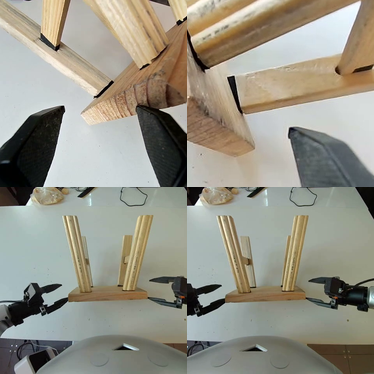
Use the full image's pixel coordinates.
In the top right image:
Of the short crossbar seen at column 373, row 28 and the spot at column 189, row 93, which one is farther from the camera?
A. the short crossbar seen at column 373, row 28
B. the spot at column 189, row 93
A
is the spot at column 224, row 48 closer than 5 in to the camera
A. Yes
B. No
A
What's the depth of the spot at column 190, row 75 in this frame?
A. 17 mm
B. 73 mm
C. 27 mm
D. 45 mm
B
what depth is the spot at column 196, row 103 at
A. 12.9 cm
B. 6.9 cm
B
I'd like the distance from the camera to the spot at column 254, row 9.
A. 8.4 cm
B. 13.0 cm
A
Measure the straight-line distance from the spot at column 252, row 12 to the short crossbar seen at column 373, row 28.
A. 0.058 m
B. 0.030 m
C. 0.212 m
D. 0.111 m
A
